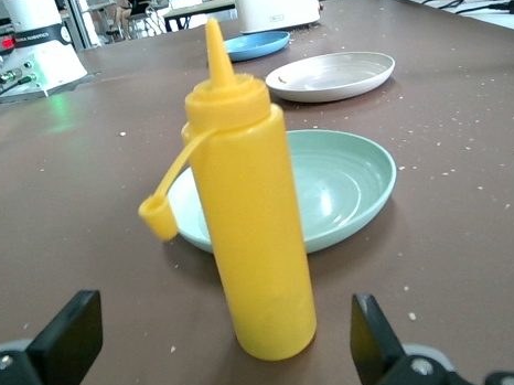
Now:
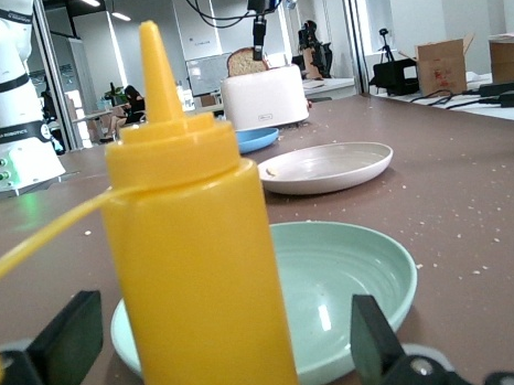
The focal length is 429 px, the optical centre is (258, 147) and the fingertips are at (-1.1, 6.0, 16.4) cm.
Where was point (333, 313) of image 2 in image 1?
[331, 203]
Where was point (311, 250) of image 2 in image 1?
[316, 154]
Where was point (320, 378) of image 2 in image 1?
[320, 244]
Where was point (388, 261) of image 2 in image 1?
[377, 165]
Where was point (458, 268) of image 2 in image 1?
[432, 170]
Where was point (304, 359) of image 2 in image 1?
[309, 232]
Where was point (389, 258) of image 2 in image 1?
[378, 162]
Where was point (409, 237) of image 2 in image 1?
[398, 144]
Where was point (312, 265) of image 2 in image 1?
[317, 165]
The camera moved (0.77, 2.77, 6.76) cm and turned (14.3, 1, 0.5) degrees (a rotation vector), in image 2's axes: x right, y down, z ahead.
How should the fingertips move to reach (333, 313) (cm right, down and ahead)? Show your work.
Match in image 1: (331, 203)
Lens distortion: small
Without the rotation = (331, 203) rotated by (-14.3, -1, -0.5) degrees = (329, 317)
Parallax in x = 329 - 333 = -4 px, too small to triangulate
Depth by eye ≈ 26.8 cm
Right of the camera = (x - centre x) * depth / focal length = (333 - 258) * 26.8 / 429 = 4.7 cm
Down from the camera = (y - centre y) * depth / focal length = (313 - 147) * 26.8 / 429 = 10.4 cm
From the fingertips = (right, down, depth) - fingertips = (4.7, 10.4, 26.8) - (-1.1, 6.0, 16.4) = (5.8, 4.4, 10.4) cm
Would closing now pinch that exact spot? no
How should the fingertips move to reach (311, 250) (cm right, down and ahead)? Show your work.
Match in image 1: (316, 154)
Lens distortion: small, but the shift is too small to rely on once the turn is undone
Depth by eye ≈ 35.2 cm
Right of the camera = (x - centre x) * depth / focal length = (311 - 258) * 35.2 / 429 = 4.3 cm
Down from the camera = (y - centre y) * depth / focal length = (250 - 147) * 35.2 / 429 = 8.5 cm
From the fingertips = (right, down, depth) - fingertips = (4.3, 8.5, 35.2) - (-1.1, 6.0, 16.4) = (5.4, 2.5, 18.8) cm
Would closing now pinch that exact spot? no
